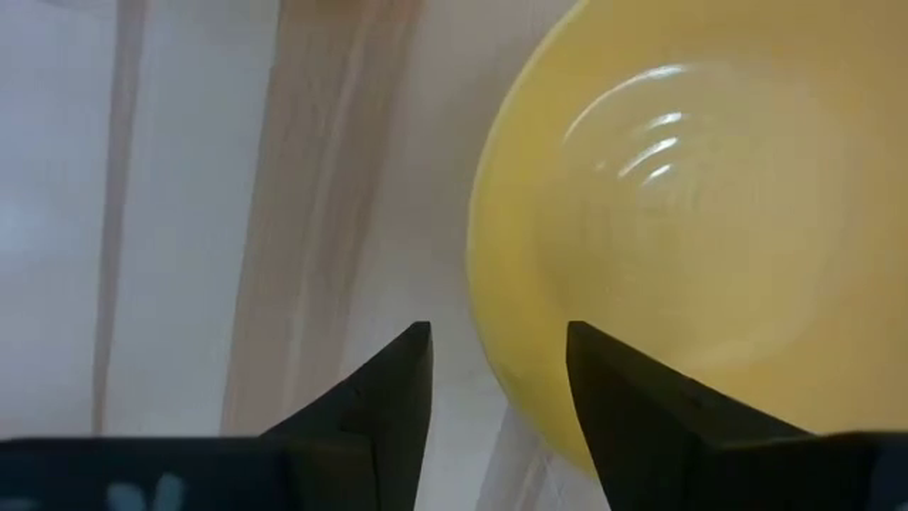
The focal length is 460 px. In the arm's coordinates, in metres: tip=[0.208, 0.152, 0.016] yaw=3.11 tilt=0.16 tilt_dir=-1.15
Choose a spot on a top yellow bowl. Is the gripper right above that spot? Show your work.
Top yellow bowl: pixel (688, 215)
Spot straight below the gripper: (500, 337)
Gap right in the image ≈ 0.052 m
Gap up in the image ≈ 0.027 m
Image right, in the arm's axes = (cos(yaw), sin(yaw)) = (cos(3.11), sin(3.11)) = (-1.000, 0.032)
Image up, in the arm's axes = (-sin(yaw), cos(yaw)) = (-0.032, -1.000)
Move = gap right × image right + gap up × image up = 0.052 × (-1.000, 0.032) + 0.027 × (-0.032, -1.000) = (-0.053, -0.025) m
Goal = tip + move = (0.208, 0.152) + (-0.053, -0.025) = (0.155, 0.127) m
Length of the move = √((-0.053)² + (-0.025)²) = 0.059 m
Lined up (within 0.02 m)? 0.059 ≥ 0.02, so no
